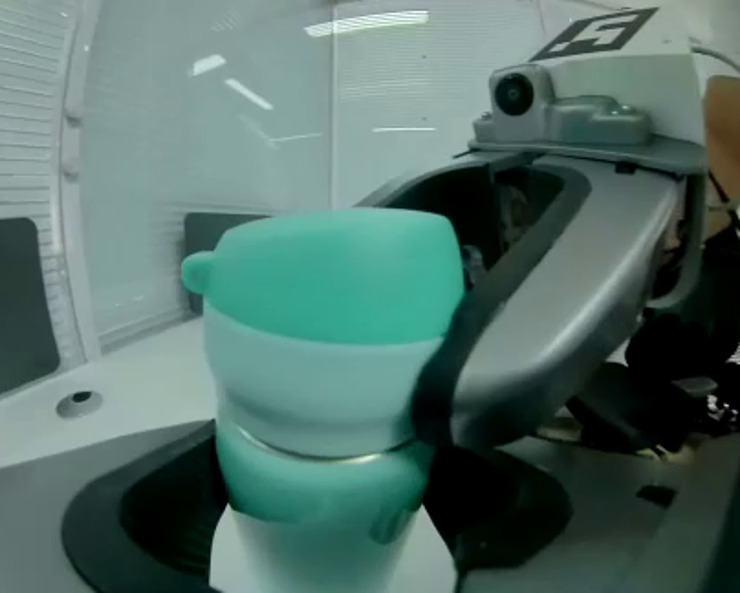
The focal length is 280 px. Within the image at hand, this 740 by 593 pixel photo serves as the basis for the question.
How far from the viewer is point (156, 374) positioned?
0.35 metres

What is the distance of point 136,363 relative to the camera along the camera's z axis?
36.1 centimetres

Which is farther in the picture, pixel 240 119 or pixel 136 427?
pixel 240 119

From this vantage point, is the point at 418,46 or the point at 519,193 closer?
the point at 519,193

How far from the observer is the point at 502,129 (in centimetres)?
12.3

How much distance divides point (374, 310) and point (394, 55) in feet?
5.59

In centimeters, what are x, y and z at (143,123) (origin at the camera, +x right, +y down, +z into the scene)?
(-43.6, -34.7, 38.1)

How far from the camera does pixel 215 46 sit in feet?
1.63

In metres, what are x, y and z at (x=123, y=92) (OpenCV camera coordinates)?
(-0.444, -0.387, 0.318)

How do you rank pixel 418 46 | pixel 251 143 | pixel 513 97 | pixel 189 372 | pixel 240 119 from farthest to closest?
pixel 418 46
pixel 251 143
pixel 240 119
pixel 189 372
pixel 513 97

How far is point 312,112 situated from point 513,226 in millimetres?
1298

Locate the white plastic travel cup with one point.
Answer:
(303, 575)

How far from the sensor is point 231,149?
650 mm

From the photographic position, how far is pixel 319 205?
4.209 feet

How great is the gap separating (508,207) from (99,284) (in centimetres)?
58.5

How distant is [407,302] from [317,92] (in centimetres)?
148.1

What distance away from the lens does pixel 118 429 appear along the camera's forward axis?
0.23m

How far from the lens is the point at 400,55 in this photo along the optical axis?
1.18 meters
